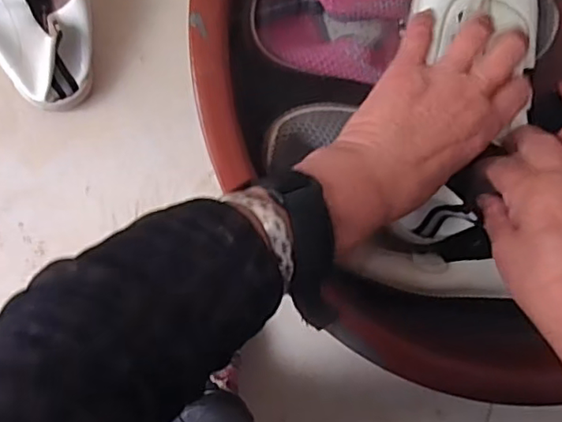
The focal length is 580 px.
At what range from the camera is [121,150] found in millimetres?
528

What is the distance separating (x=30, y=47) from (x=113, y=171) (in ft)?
0.417

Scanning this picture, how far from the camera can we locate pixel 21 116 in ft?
1.676

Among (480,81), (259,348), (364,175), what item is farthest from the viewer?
(259,348)

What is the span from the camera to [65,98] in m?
0.490

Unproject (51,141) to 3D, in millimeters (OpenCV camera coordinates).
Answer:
(-213, -64, 515)

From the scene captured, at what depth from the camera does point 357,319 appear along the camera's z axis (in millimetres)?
433

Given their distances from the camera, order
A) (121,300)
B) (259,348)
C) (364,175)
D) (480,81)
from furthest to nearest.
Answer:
(259,348) > (480,81) > (364,175) > (121,300)

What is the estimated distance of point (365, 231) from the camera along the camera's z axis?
0.334 meters

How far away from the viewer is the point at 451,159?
36.1 centimetres

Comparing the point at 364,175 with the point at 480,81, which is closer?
the point at 364,175

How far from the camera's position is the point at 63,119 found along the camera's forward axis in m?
0.516

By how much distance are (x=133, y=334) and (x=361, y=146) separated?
18.3cm

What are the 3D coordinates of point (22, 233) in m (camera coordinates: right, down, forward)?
(-0.241, 0.021, 0.511)

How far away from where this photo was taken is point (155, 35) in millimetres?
530

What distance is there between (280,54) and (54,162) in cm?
23.4

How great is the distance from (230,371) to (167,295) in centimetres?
28.8

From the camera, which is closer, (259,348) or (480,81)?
(480,81)

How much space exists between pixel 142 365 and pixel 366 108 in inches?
8.56

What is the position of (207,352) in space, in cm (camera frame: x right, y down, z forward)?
(-3.4, 6.3, 25.5)

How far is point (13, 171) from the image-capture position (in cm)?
51.1

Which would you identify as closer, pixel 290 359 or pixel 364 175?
pixel 364 175

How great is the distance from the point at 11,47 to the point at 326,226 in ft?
1.105
